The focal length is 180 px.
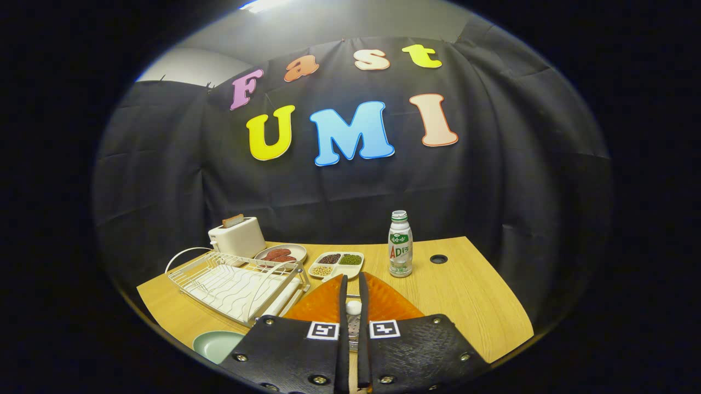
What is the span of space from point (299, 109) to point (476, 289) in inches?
40.21

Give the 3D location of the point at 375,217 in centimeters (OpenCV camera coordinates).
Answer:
(8.4, 6.4, 74.7)

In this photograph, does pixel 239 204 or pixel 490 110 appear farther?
pixel 239 204

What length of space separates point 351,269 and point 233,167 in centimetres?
86.9

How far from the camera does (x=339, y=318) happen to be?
0.251 ft

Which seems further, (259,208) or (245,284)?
(259,208)

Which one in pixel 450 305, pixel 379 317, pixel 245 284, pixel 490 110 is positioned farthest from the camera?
pixel 490 110

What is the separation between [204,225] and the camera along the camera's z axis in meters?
0.839

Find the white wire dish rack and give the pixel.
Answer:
(235, 284)

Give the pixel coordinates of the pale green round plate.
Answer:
(216, 345)

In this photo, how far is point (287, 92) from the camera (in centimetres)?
71.7

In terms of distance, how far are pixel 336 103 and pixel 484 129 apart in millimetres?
676

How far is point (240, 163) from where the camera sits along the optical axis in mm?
801

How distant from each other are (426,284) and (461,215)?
17.93 inches

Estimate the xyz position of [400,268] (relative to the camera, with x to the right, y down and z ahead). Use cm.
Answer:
(10.9, 18.2, 40.6)

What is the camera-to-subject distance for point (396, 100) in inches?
25.64

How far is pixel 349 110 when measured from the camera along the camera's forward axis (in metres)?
0.692

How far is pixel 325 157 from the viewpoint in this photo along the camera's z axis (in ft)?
2.441

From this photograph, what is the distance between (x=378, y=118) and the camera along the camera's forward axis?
679 millimetres

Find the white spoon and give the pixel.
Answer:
(354, 308)
